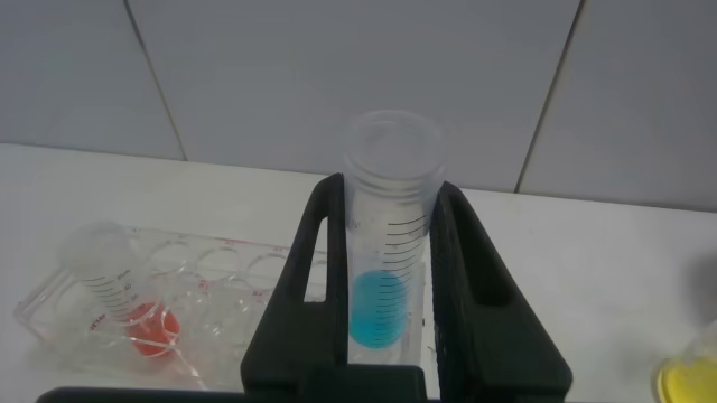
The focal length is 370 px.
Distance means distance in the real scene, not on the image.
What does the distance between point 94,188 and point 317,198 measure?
442 mm

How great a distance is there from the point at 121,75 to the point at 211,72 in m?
0.108

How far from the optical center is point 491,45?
31.0 centimetres

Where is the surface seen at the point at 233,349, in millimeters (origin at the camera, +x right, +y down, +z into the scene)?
(-87, 103, 258)

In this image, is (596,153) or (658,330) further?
(596,153)

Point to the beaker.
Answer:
(692, 378)

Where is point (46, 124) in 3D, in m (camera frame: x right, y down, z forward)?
(-0.391, -0.102, 0.454)

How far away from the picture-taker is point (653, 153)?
1.127ft

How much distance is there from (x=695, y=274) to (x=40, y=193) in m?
0.685

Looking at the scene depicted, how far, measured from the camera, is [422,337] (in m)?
0.272

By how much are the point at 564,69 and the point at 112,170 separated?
1.689ft

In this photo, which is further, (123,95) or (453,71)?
(123,95)

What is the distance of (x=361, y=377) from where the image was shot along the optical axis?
0.062m

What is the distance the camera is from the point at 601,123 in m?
0.335

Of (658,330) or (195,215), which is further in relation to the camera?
(195,215)

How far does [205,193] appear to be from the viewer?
0.415 m

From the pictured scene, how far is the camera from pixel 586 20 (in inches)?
11.23

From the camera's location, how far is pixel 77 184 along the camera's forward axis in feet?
1.449
